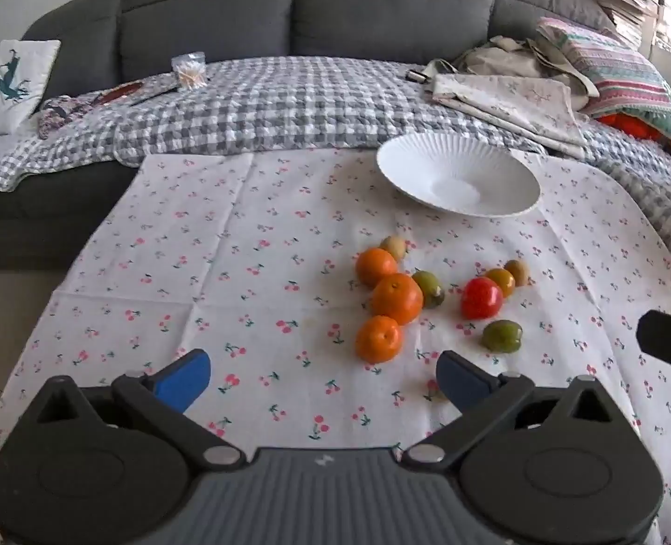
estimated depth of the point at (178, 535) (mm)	37
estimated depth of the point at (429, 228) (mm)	381
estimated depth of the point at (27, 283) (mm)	655
